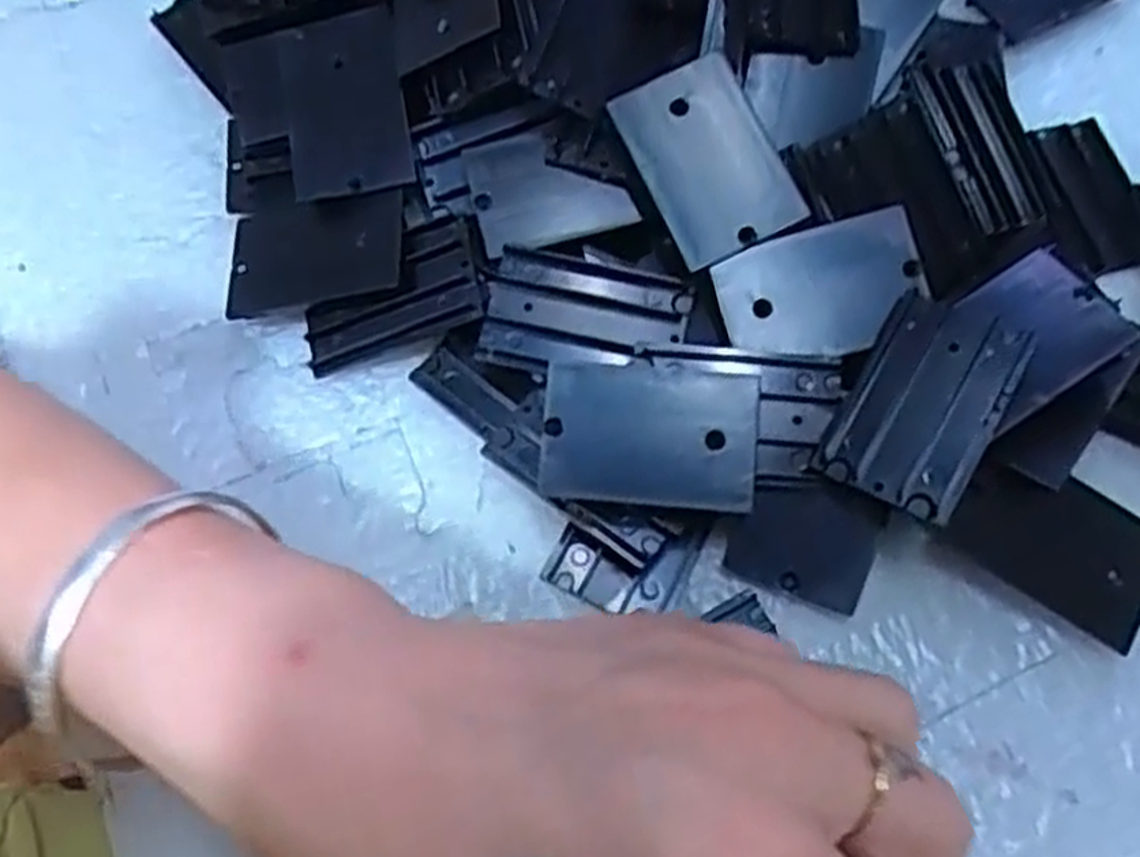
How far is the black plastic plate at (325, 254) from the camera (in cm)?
31.0
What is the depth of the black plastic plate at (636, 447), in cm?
27.1
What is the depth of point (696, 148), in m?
0.29
